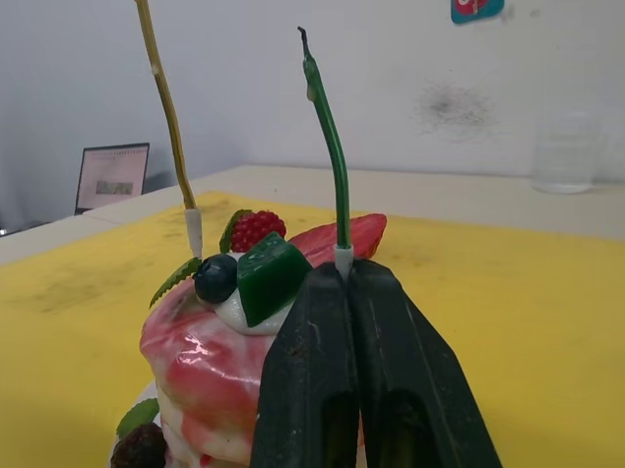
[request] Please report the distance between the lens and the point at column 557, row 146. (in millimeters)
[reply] 504mm
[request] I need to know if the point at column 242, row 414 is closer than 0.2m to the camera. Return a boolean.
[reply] True
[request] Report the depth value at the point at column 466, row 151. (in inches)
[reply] 24.8in
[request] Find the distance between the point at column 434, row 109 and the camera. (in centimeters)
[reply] 64.3cm
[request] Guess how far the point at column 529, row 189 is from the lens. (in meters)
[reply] 0.515m
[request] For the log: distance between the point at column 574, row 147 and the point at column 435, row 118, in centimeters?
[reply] 22.0cm
